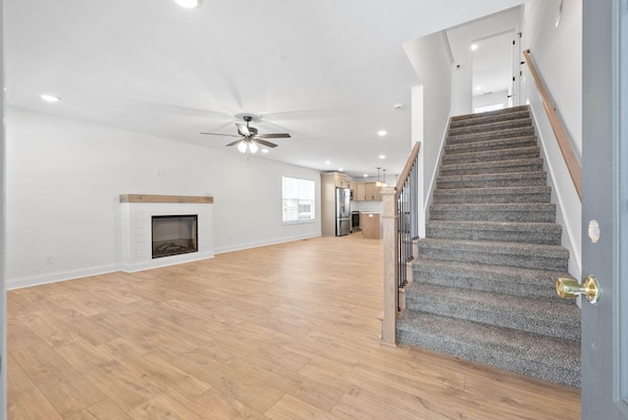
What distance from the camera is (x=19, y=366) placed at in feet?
6.06

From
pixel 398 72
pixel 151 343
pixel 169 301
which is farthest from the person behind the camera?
pixel 169 301

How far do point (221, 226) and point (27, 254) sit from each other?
3.09m

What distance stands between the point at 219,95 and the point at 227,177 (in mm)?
3408

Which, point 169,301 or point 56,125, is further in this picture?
point 56,125

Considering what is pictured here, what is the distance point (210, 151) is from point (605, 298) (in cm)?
634

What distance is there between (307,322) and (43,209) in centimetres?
413

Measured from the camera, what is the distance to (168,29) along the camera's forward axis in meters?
1.97

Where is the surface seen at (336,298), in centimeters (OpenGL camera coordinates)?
(27, -104, -308)

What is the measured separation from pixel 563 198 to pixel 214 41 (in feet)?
10.6

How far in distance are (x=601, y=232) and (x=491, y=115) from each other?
426 cm

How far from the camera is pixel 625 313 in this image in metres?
0.50

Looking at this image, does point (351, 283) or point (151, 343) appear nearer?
point (151, 343)

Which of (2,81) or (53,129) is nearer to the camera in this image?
(2,81)

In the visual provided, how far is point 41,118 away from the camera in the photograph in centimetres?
376

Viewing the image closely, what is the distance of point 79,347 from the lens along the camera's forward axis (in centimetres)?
208

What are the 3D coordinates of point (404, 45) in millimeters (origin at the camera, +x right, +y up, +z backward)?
(768, 1385, -2168)

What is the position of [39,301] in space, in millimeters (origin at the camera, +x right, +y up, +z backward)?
(-3167, -1054, -3109)

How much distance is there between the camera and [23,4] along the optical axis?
1.74 metres

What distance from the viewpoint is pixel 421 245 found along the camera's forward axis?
2.53 m

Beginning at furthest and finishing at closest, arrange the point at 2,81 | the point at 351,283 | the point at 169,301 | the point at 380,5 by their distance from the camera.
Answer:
the point at 351,283 > the point at 169,301 > the point at 380,5 > the point at 2,81

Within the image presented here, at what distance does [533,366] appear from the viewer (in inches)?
62.7

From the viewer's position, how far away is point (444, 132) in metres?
3.86
